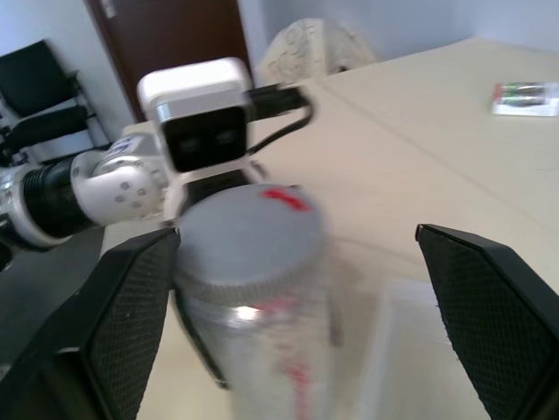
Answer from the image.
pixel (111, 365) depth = 6.0 cm.
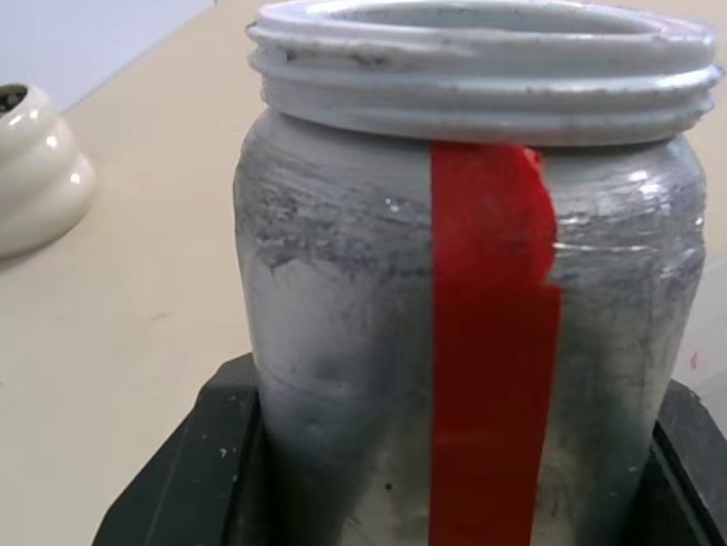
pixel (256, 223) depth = 6.4 cm.
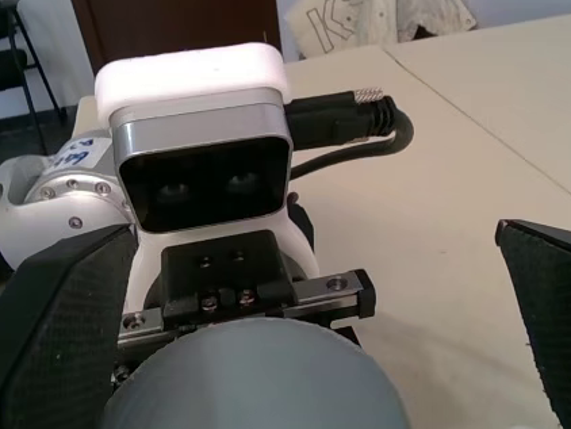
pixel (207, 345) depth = 9.0 cm.
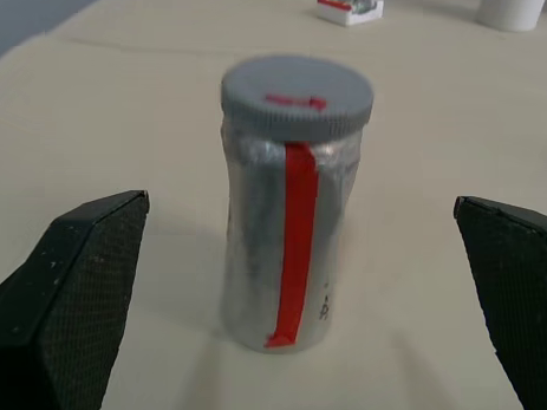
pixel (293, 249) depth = 14.8 cm.
